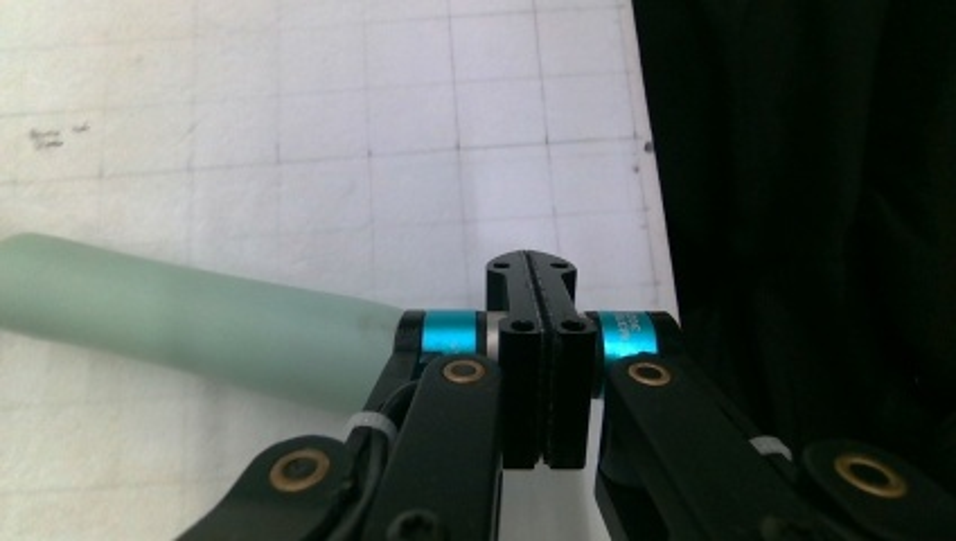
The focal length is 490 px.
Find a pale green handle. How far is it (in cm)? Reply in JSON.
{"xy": [294, 343], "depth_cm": 9.8}
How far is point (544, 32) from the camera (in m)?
0.135
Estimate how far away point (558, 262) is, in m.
0.095
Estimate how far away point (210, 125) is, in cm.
13.2
